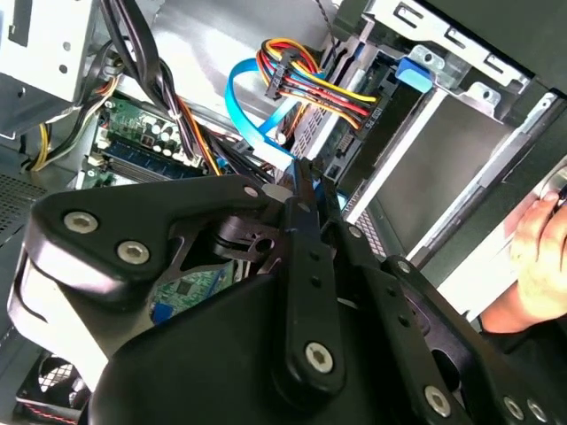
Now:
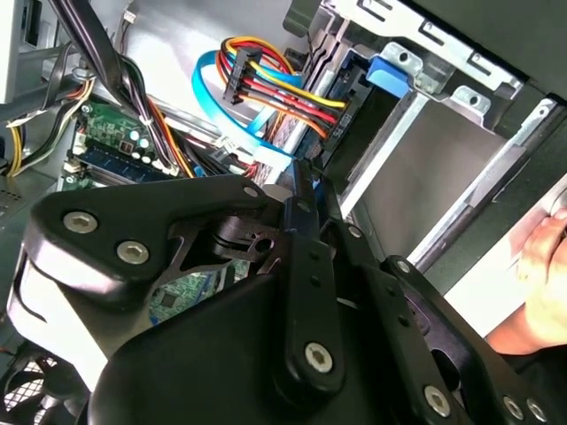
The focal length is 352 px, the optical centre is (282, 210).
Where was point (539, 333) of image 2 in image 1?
[530, 309]
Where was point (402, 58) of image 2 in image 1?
[427, 59]
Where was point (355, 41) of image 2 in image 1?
[379, 42]
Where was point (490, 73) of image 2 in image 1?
[502, 72]
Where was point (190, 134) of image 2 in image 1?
[208, 128]
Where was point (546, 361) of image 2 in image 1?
[537, 338]
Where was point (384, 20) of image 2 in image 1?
[415, 27]
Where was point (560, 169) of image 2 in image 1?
[560, 152]
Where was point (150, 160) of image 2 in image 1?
[170, 153]
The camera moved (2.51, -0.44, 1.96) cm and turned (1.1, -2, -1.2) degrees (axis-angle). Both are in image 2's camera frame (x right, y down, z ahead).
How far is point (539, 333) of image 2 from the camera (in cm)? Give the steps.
Match in image 1: (530, 309)
Lens distortion: small
Corrected for the turn = (530, 309) rotated by (-1.1, 2, 1.2) degrees = (548, 324)
Disparity in x = 548 - 539 = 9 px, too small to triangulate
Estimated depth: about 43.4 cm
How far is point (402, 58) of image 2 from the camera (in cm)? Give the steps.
Match in image 1: (427, 59)
Lens distortion: small
Corrected for the turn = (427, 59) rotated by (-1.1, 2, 1.2) degrees = (443, 68)
Disparity in x = 443 - 402 = 41 px
Pixels from centre = 443 - 282 = 161 px
Depth = (focal length * move right - pixels from centre * move ahead) / disparity = (352 * 2.51 - 161 * 1.96) / 41 = (883.52 - 315.56) / 41 = 567.96 / 41 = 13.9 cm
